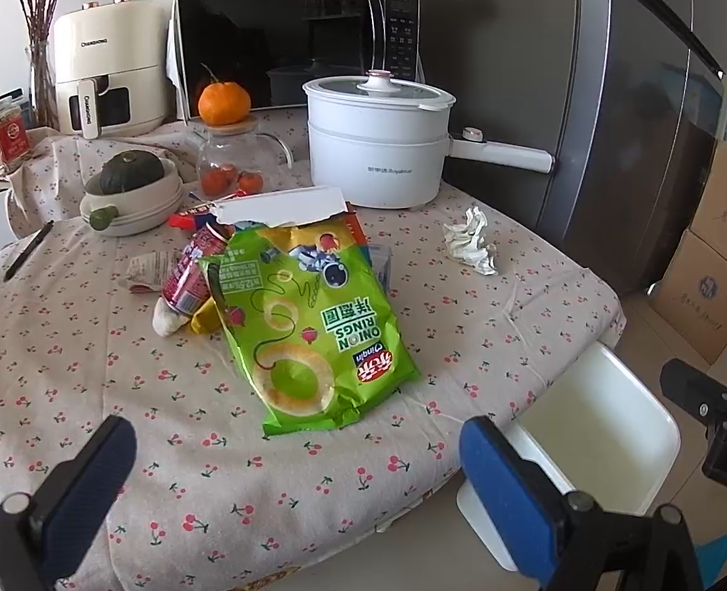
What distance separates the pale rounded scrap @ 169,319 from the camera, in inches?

12.9 inches

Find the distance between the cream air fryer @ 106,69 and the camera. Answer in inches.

19.5 inches

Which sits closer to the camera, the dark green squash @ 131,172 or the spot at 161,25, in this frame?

the dark green squash @ 131,172

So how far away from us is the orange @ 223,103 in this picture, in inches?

19.2 inches

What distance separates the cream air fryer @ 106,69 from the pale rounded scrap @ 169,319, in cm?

54.6 centimeters

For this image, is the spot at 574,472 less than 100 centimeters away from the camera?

yes

